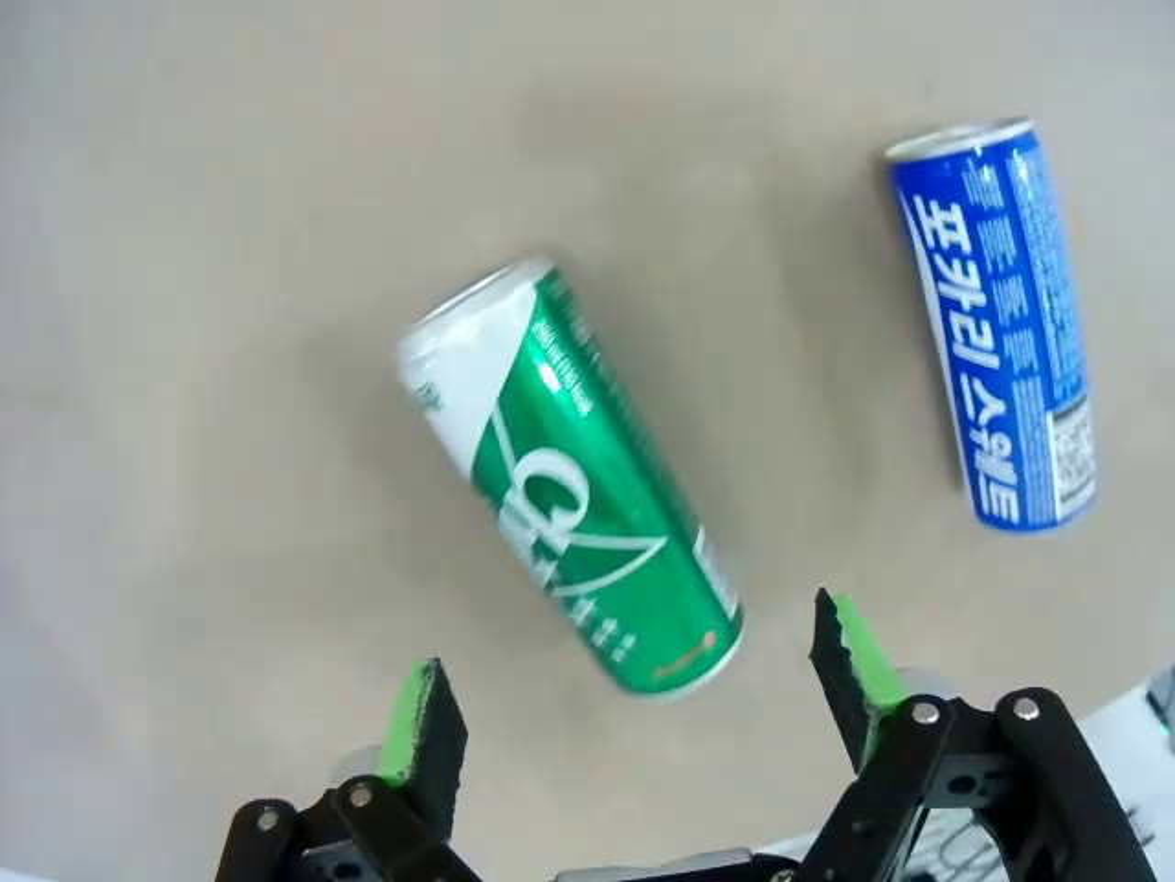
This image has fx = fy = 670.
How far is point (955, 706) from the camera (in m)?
0.089
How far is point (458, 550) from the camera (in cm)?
23.6
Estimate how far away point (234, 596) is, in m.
0.240
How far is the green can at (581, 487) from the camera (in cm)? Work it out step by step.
Actual size: about 4.9 cm
Endpoints: (503, 536), (652, 444)
Size in pixels = sqrt((652 - 503)^2 + (536 - 444)^2) = 175 px
Distance from the camera = focal length * actual size / size in pixels = 670 * 4.9 / 175 = 18.8 cm
